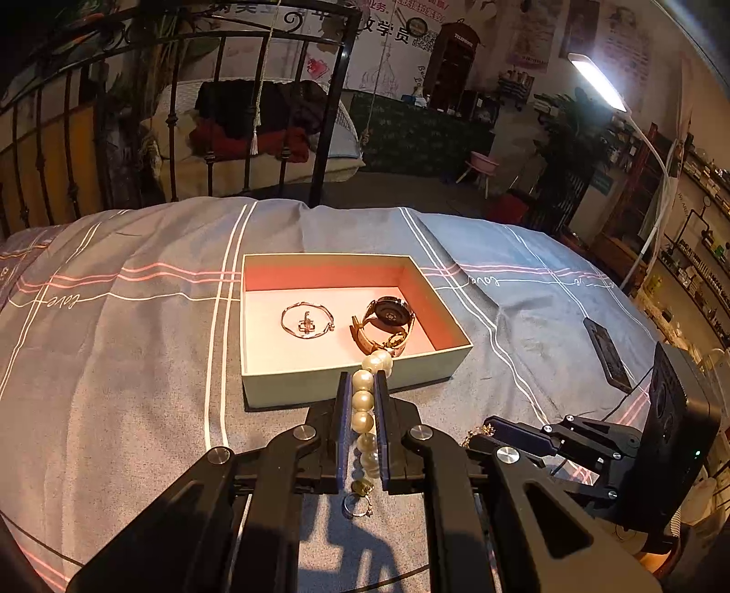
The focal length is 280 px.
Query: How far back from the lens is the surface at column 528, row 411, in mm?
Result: 245 mm
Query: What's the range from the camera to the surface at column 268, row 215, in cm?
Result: 41.7 cm
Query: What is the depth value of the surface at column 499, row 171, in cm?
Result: 270.4 cm
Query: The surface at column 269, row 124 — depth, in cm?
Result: 114.8 cm
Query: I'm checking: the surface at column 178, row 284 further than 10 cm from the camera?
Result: yep
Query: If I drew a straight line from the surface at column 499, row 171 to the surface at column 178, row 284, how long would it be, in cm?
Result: 339.5 cm
